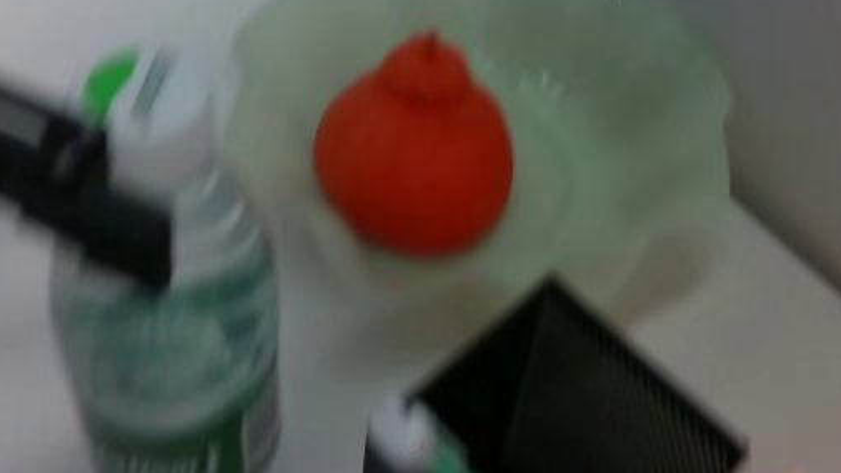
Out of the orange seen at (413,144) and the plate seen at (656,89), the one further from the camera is the plate.
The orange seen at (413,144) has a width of 8.0 cm.
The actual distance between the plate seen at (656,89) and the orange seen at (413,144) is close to 13.4 cm.
